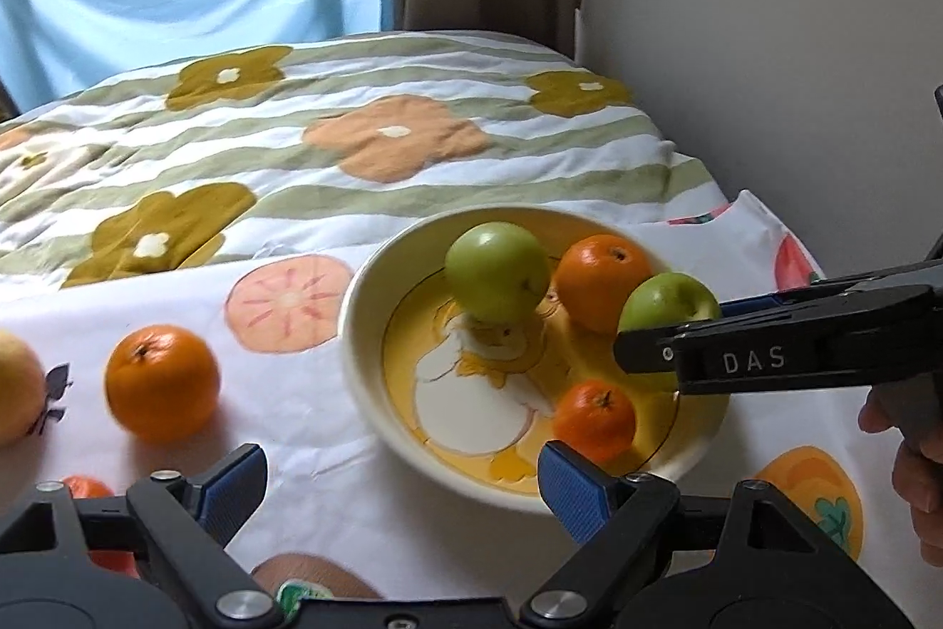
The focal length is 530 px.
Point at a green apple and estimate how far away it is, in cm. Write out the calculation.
Position in the image: (496, 266)
Endpoints: (476, 227), (522, 319)
Apparent size = sqrt((522 - 476)^2 + (319 - 227)^2) = 103 px
Physical size ≈ 5.3 cm
Depth = focal length * physical size / apparent size = 530 * 5.3 / 103 = 27.3 cm
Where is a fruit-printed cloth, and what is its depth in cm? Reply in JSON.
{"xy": [346, 520], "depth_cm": 22.3}
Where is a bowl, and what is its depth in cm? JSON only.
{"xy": [460, 401], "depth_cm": 25.7}
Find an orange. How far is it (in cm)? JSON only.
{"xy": [163, 379], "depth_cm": 22.6}
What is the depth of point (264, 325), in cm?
30.1
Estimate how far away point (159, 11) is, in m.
1.178
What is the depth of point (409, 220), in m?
0.664
